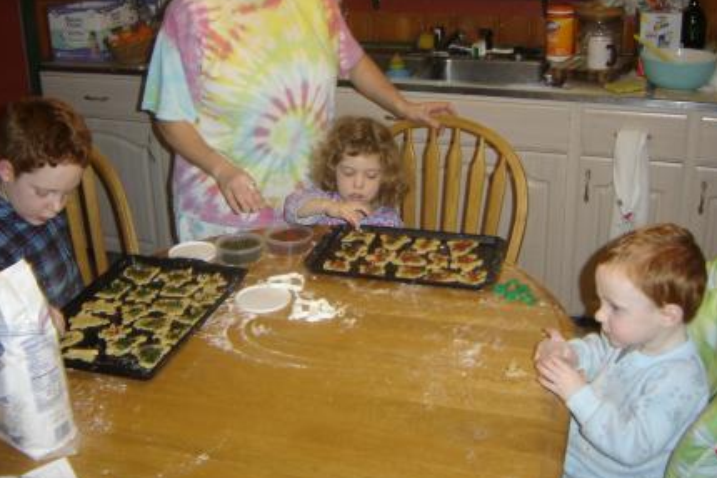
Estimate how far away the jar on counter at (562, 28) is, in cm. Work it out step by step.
Endpoints: (561, 2), (560, 61)
Real size ≈ 21.6 cm
Size in pixels = √((561 - 560)² + (61 - 2)²) = 59 px
Focal length ≈ 840 px
Distance from the camera = focal length × real size / size in pixels = 840 × 21.6 / 59 = 307.5 cm
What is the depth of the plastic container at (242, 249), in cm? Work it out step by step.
Endpoints: (216, 246), (263, 246)
Real size ≈ 10.1 cm
Size in pixels = 263 - 216 = 47 px
Distance from the camera = focal length × real size / size in pixels = 840 × 10.1 / 47 = 180.5 cm
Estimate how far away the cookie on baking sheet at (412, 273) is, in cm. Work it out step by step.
Endpoints: (396, 270), (425, 273)
Real size ≈ 5.9 cm
Size in pixels = √((425 - 396)² + (273 - 270)²) = 29 px
Distance from the camera = focal length × real size / size in pixels = 840 × 5.9 / 29 = 170.9 cm
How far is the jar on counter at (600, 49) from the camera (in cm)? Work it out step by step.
Endpoints: (600, 21), (600, 71)
Real size ≈ 17.1 cm
Size in pixels = 71 - 21 = 50 px
Distance from the camera = focal length × real size / size in pixels = 840 × 17.1 / 50 = 287.3 cm
